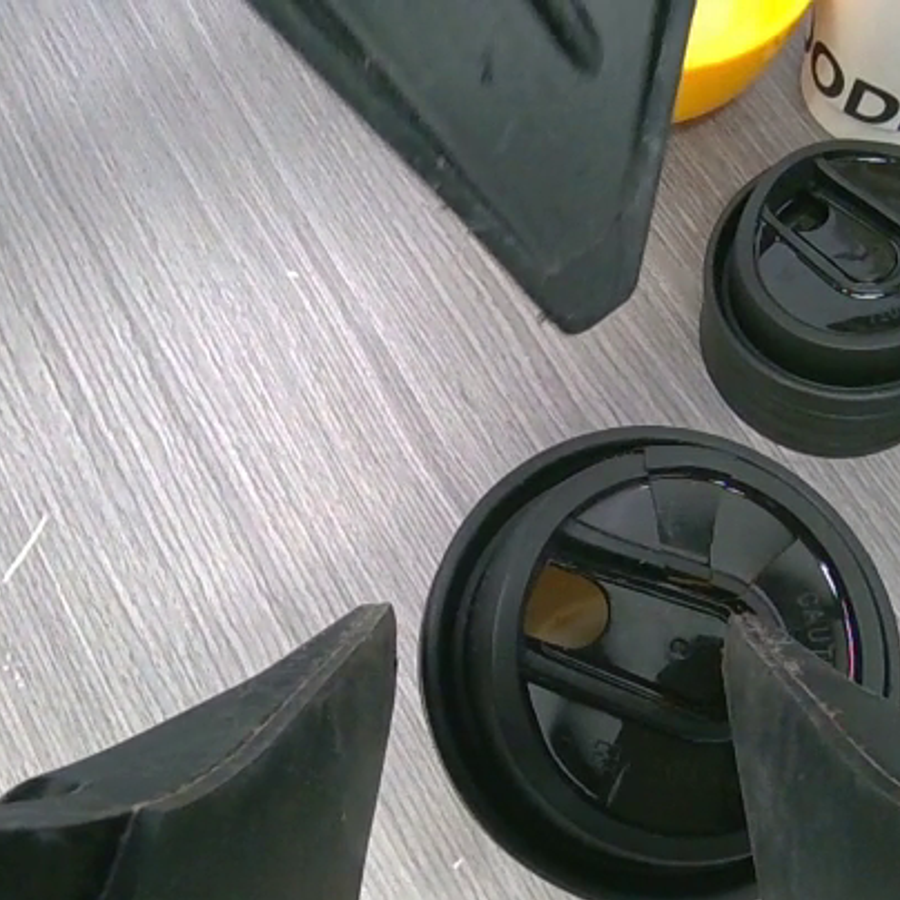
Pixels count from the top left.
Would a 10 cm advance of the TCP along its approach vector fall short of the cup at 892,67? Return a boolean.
true
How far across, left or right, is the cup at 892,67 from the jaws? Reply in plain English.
Roughly 10.7 cm right for the cup at 892,67.
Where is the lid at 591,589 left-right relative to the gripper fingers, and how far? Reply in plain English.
0.6 cm right, more or less.
